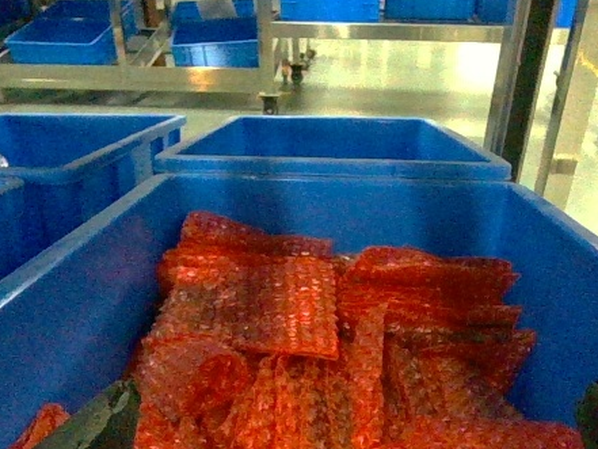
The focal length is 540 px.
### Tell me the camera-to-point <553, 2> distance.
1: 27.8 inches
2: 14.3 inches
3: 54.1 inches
1

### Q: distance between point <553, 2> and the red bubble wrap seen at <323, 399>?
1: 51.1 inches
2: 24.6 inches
2

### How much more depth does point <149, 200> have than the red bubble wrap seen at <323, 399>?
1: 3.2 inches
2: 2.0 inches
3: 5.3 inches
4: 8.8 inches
3

